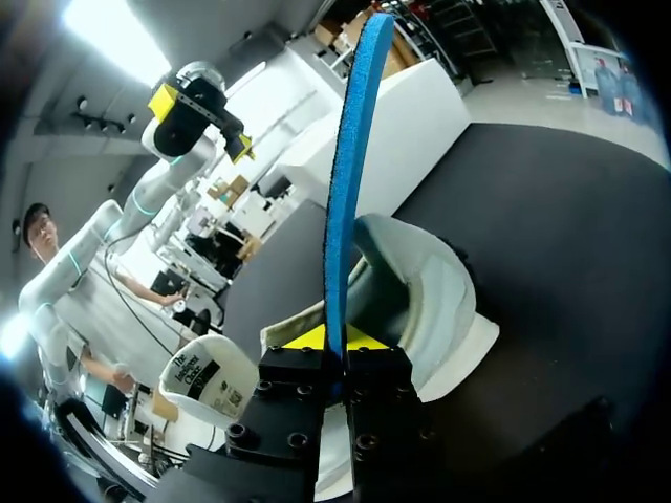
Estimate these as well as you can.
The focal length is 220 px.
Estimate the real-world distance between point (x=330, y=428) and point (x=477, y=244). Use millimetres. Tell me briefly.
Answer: Point (x=477, y=244) lies at a distance from point (x=330, y=428) of about 232 mm.
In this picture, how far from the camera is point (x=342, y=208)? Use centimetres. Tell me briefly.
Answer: The range from the camera to point (x=342, y=208) is 7.3 cm.
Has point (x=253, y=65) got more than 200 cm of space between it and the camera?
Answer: yes
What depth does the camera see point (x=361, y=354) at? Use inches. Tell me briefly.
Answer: Point (x=361, y=354) lies at roughly 3.3 in from the camera.
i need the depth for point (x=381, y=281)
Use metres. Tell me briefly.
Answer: Measured from the camera, point (x=381, y=281) is 0.126 m away.
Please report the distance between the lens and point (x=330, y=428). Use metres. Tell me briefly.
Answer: The depth of point (x=330, y=428) is 0.163 m.
